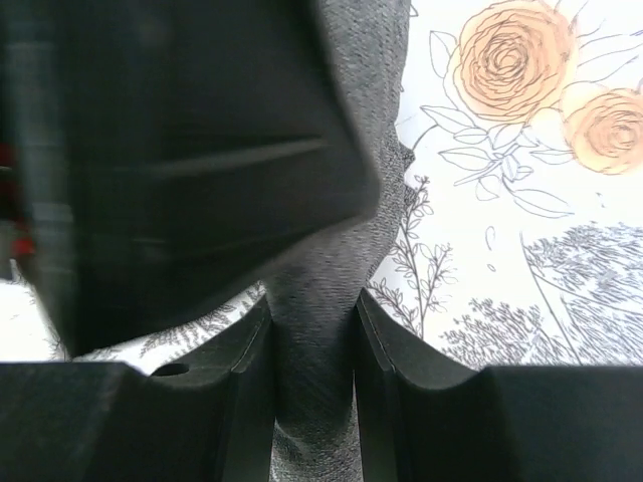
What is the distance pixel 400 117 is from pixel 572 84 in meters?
0.056

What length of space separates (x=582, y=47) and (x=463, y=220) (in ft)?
0.216

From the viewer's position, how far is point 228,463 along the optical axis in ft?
0.209

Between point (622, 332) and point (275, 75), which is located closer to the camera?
point (275, 75)

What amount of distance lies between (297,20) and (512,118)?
0.308 ft

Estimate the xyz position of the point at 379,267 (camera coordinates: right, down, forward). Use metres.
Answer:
(0.022, 0.009, 0.154)

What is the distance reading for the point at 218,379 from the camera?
0.063m

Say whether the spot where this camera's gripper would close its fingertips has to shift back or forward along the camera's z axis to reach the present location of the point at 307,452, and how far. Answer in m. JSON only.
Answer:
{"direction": "back", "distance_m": 0.031}

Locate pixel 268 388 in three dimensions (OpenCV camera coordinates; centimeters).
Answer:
(-1.3, 3.4, 9.3)

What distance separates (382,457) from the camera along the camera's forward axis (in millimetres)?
68

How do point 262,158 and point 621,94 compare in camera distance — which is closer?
point 262,158

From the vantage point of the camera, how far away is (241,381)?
0.212 ft

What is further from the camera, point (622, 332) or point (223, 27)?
point (622, 332)

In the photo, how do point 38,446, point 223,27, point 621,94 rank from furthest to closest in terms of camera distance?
point 621,94, point 223,27, point 38,446

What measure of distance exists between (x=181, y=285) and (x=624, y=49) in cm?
14.9

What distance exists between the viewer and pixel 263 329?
10.0 cm

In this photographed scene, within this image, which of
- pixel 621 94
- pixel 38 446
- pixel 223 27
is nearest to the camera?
pixel 38 446

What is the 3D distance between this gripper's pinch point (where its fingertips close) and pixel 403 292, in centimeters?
3.4

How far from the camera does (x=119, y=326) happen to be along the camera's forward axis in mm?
55

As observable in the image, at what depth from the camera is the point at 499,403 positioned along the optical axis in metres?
0.032

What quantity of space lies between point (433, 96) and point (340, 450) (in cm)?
12.1

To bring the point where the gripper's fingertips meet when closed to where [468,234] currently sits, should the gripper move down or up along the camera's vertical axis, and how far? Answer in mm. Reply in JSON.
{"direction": "up", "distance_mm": 23}

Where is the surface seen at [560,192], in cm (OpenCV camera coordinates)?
(8.2, -1.8, 13.5)

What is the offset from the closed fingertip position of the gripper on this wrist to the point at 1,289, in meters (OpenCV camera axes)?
(-0.162, 0.003, 0.050)

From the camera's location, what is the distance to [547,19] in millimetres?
126

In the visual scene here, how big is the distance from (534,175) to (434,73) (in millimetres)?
50

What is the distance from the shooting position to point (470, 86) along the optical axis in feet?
0.442
